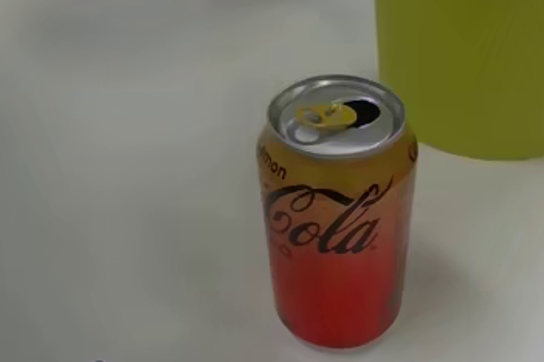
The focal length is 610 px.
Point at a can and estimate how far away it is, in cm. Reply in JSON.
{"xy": [337, 177], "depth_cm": 22.5}
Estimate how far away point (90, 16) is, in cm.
57.0
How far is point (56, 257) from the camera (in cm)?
34.7
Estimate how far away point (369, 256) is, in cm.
25.5
